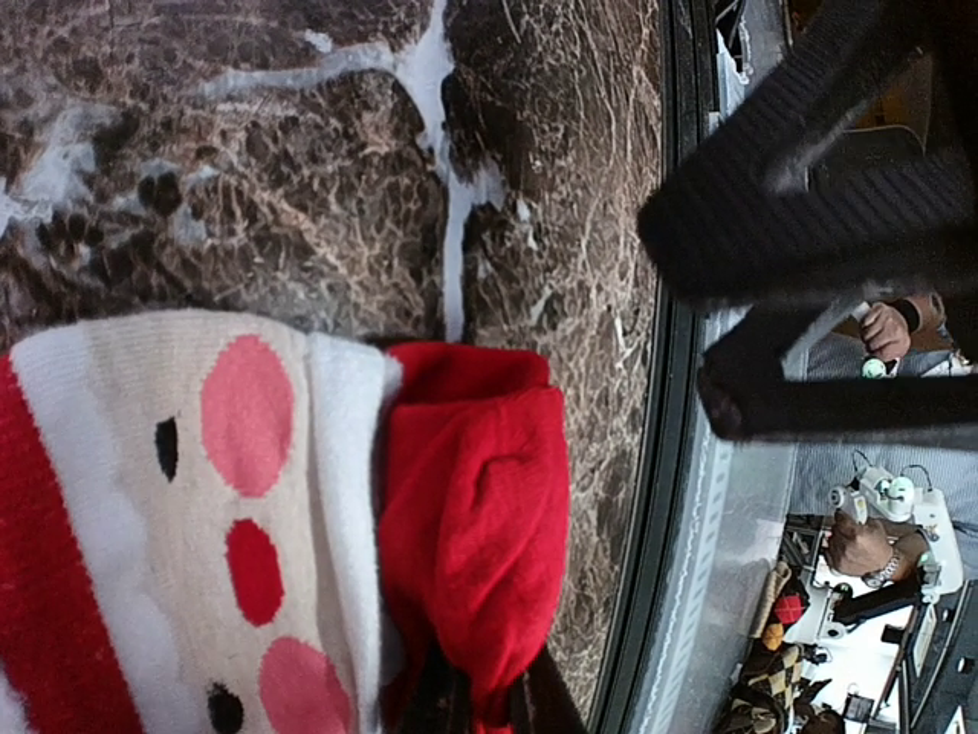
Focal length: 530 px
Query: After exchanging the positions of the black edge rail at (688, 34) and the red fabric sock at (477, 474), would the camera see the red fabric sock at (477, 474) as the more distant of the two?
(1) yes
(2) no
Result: 1
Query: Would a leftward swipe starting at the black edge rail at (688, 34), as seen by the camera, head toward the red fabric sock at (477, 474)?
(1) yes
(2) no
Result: 1
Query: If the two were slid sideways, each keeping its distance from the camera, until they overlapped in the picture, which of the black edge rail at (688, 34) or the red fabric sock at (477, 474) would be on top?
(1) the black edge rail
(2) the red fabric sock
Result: 2
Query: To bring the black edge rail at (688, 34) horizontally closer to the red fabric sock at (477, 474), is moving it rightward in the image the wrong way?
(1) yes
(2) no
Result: 1
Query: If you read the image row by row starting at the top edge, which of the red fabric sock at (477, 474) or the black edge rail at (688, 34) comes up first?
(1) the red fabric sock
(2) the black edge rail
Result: 2
